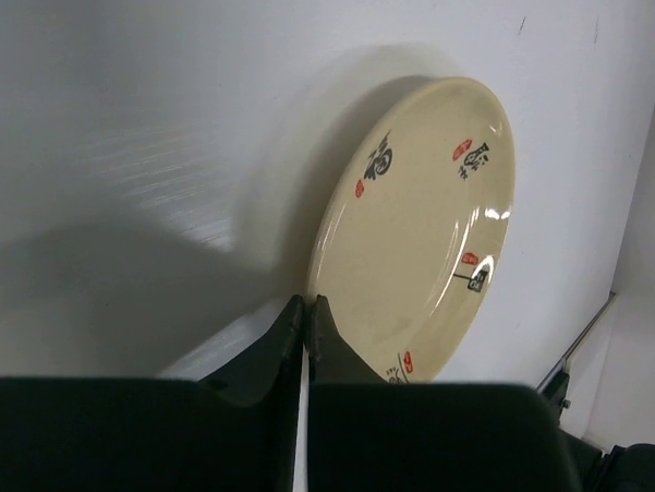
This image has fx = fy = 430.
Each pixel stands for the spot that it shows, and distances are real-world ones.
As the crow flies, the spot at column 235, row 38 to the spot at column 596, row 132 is 13.9 inches.
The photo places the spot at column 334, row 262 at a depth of 6.6 inches.
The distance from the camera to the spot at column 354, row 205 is 6.6 inches.
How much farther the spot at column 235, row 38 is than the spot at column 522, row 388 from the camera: 3.4 inches.
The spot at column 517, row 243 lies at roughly 11.9 inches from the camera.
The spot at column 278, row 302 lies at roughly 6.2 inches from the camera.
